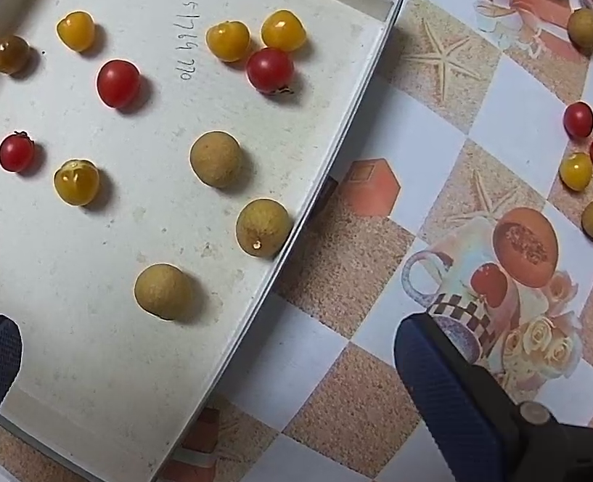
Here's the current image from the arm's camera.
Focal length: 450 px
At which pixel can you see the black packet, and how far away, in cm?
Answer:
I don't see a black packet.
